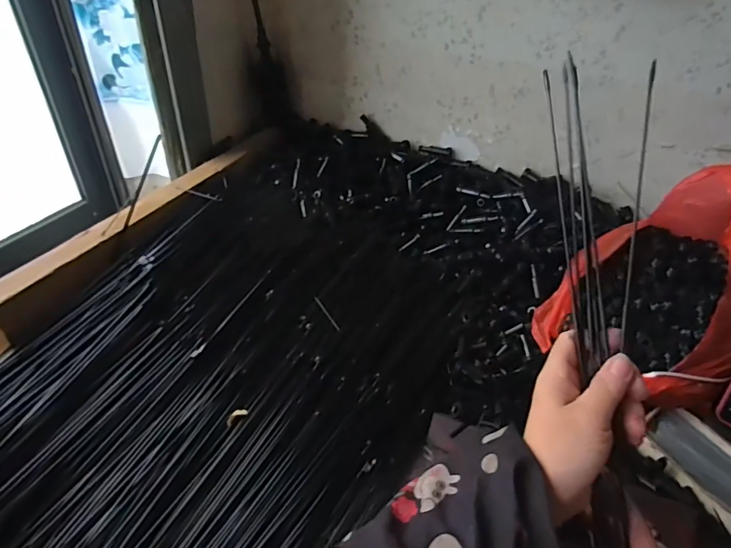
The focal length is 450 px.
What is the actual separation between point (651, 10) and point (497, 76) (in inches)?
9.80

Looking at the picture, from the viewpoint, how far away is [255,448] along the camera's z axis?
1.665 feet

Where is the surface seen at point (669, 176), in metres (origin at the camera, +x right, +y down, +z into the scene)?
(0.545, -0.176, 0.755)

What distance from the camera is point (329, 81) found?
2.930ft

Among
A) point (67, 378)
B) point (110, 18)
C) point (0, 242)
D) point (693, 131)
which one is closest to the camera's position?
point (67, 378)

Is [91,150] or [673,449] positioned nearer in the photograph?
[673,449]

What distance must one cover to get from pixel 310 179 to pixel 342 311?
33.0 centimetres

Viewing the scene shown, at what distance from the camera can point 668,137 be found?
28.34 inches

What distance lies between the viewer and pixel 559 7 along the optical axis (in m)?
0.668

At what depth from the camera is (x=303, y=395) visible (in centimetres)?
54.6

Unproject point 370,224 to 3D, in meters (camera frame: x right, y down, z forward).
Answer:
(0.013, -0.089, 0.785)

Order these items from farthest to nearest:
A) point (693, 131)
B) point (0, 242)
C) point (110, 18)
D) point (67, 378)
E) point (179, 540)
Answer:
point (0, 242)
point (110, 18)
point (693, 131)
point (67, 378)
point (179, 540)

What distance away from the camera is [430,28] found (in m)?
0.768

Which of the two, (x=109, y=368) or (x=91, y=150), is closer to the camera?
(x=109, y=368)

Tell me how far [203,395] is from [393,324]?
24.5cm

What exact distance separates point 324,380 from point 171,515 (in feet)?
0.626

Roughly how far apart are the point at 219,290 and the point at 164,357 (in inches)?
4.27

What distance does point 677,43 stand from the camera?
0.635 metres

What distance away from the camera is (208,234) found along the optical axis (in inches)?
26.23

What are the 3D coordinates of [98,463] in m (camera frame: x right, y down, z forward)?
(-0.254, 0.180, 0.482)

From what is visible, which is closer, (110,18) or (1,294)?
(1,294)

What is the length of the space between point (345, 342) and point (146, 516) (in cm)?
26.2

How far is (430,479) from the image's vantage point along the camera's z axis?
1.080 ft
